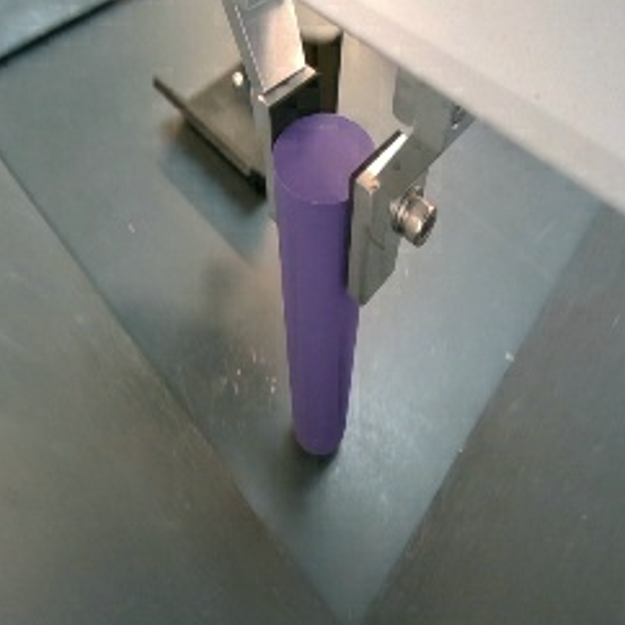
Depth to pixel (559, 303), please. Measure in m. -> about 0.284 m
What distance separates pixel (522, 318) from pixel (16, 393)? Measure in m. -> about 0.316 m
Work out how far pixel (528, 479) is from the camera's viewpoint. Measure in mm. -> about 205 mm
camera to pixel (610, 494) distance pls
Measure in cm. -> about 17.6 cm
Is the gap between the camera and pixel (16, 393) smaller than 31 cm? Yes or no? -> yes
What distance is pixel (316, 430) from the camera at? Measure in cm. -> about 21.6 cm
